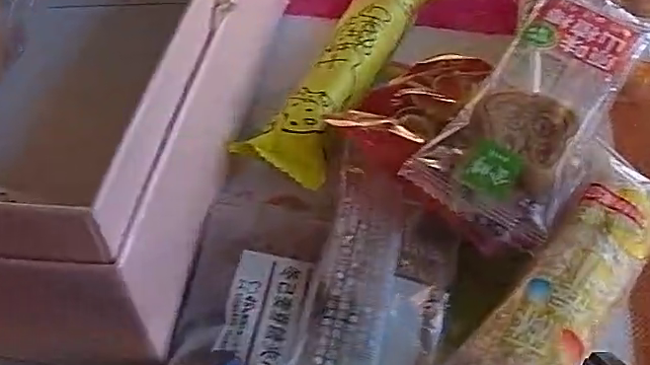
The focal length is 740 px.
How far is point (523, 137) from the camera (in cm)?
22.4
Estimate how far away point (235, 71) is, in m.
0.26
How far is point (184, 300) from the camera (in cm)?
20.6
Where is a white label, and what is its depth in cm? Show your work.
Location: (270, 287)
Endpoints: (219, 336), (293, 347)
Span in the image = √((293 - 219)² + (347 - 336)²) = 75 px
True span ≈ 2.0 cm
Depth = focal length × true span / span in the image = 740 × 2.0 / 75 = 19.7 cm
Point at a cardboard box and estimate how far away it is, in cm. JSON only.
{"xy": [132, 202], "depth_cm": 17.2}
